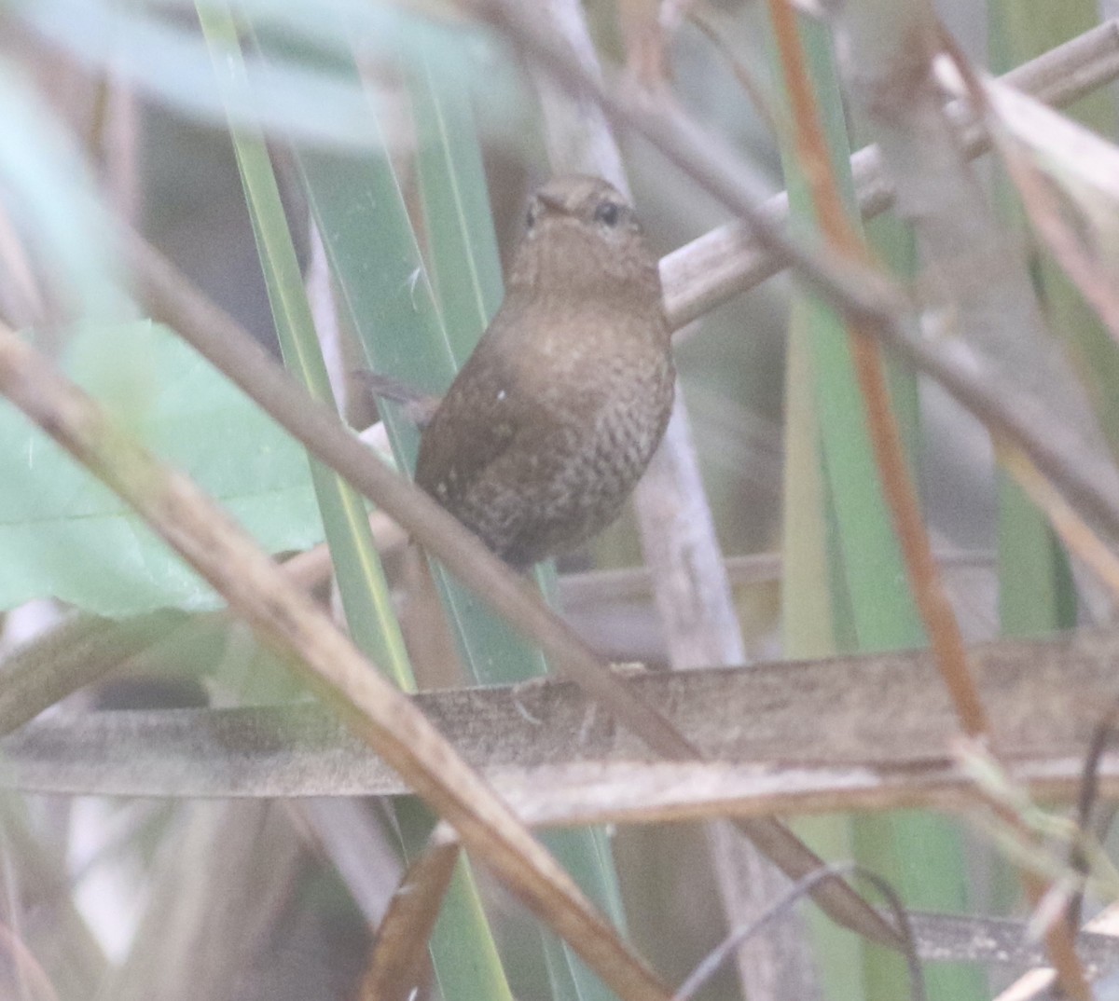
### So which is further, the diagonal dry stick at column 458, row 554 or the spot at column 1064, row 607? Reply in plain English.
Looks like the spot at column 1064, row 607.

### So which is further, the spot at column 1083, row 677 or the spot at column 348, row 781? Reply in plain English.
Looks like the spot at column 348, row 781.

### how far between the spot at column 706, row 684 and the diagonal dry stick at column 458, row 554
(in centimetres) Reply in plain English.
Around 8.7 cm.

